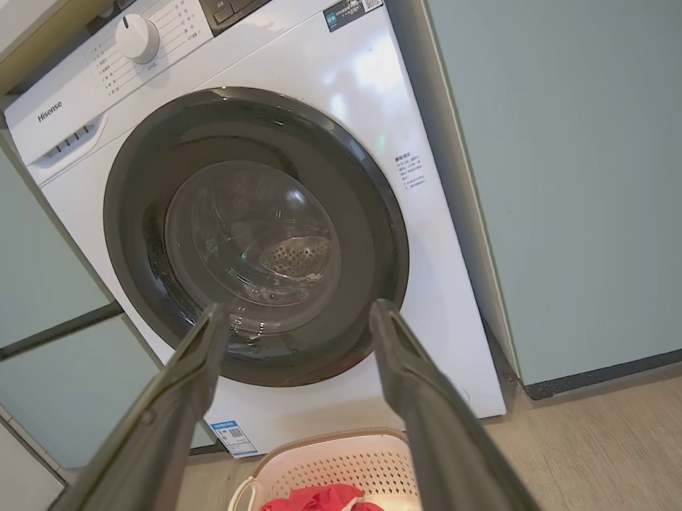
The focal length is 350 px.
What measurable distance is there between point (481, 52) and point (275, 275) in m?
0.422

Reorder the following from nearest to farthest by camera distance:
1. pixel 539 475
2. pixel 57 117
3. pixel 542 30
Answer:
pixel 542 30
pixel 57 117
pixel 539 475

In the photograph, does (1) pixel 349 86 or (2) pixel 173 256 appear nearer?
(1) pixel 349 86

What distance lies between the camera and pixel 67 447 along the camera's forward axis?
2.703ft

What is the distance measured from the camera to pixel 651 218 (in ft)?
1.650

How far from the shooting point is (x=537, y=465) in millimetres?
585

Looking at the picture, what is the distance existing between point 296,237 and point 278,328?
0.566 feet

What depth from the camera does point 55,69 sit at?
470mm

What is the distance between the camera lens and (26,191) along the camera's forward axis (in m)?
0.525

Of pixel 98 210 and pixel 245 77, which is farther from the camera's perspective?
pixel 98 210

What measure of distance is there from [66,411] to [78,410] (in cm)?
4.1

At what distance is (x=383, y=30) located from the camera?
0.410m

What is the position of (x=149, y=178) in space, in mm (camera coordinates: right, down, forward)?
(-288, -116, 487)

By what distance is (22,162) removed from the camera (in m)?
0.519

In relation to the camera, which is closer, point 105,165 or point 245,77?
point 245,77

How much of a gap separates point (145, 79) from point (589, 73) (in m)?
0.574

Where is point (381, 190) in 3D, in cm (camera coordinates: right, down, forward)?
(5.1, -8.2, 45.2)

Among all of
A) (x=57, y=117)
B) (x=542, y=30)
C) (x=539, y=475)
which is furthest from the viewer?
(x=539, y=475)

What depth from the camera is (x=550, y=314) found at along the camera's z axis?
568 mm

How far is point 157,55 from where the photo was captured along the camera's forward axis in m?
0.449

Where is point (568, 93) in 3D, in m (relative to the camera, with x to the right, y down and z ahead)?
(0.273, -0.196, 0.442)

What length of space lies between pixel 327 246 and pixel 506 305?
290mm

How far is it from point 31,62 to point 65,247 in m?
0.308
